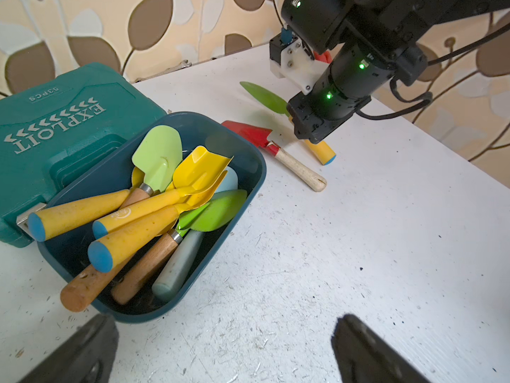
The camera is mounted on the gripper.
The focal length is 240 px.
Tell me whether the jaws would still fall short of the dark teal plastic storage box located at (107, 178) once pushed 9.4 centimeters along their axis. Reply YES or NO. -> YES
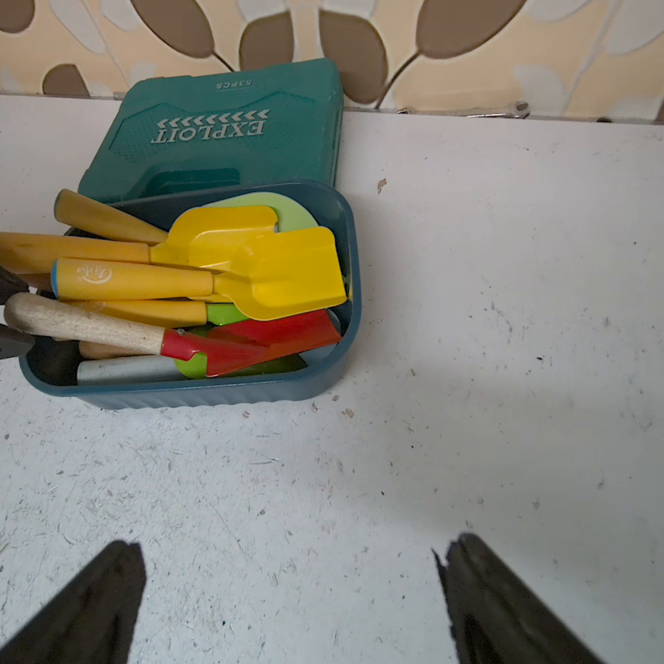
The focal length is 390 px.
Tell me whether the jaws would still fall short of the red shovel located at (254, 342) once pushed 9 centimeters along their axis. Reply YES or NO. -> YES
